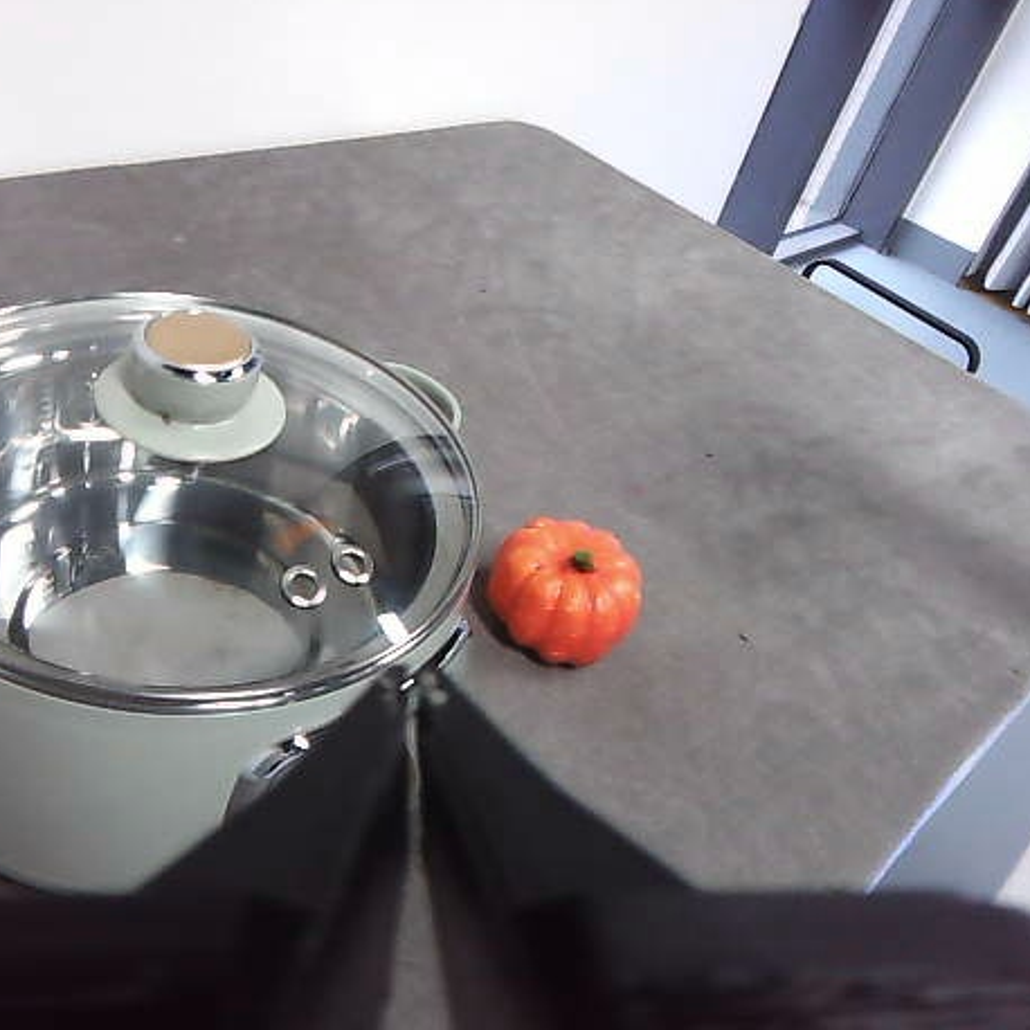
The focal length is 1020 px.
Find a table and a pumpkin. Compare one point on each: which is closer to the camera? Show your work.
Table: pixel (732, 471), depth ≈ 72.9 cm
Pumpkin: pixel (567, 590), depth ≈ 52.9 cm
Depths: 52.9 < 72.9
Closer: pumpkin
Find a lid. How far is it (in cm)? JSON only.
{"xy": [163, 504], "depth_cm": 49.7}
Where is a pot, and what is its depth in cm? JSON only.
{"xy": [82, 785], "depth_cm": 33.9}
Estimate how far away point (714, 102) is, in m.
1.540
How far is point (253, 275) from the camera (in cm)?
79.9
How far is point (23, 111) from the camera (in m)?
0.836
